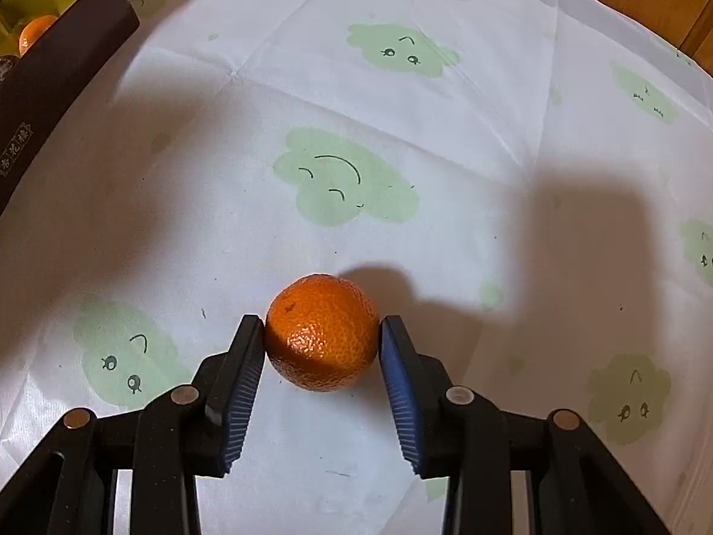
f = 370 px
The way the orange at (320, 323) must go, vertically in the frame, to land at the white cloth at (576, 223) is up.
Moving the orange at (320, 323) over to the white cloth at (576, 223) requires a horizontal shift in the frame to the right.
